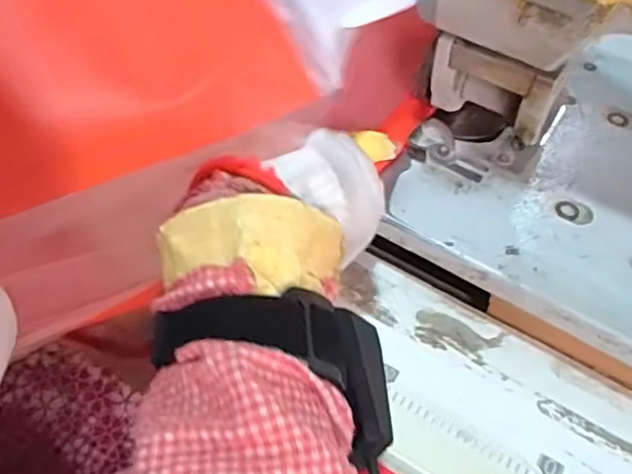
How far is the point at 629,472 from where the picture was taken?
1.090 feet

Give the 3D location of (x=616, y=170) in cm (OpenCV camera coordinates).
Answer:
(19.4, -4.3, 39.4)

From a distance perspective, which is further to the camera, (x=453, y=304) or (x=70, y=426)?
(x=70, y=426)

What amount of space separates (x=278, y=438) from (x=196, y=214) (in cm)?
9.8

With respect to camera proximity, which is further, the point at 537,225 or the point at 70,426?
the point at 70,426

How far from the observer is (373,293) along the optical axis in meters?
0.395

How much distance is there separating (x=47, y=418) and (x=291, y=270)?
1.060 feet

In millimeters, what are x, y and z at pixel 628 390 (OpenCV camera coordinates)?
(185, 91, 361)

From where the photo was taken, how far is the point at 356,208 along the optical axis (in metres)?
0.299

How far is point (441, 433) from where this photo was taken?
1.128 ft

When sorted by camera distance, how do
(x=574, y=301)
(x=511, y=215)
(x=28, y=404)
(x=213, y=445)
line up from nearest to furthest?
(x=213, y=445), (x=574, y=301), (x=511, y=215), (x=28, y=404)

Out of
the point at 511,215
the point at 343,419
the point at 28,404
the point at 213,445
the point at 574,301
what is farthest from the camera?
the point at 28,404

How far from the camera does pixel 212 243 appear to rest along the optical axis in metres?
0.241

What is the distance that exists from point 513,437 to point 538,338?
0.223ft

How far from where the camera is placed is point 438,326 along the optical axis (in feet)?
1.256

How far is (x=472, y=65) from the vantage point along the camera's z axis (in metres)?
0.352

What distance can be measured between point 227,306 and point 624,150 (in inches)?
11.92

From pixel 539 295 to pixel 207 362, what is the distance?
210mm

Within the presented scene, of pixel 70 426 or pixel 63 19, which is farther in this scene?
pixel 70 426

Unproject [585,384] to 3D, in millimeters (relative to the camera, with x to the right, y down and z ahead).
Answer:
(160, 88, 363)

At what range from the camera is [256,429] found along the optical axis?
193 mm

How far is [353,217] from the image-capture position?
0.299 metres

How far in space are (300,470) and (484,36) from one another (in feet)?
0.790
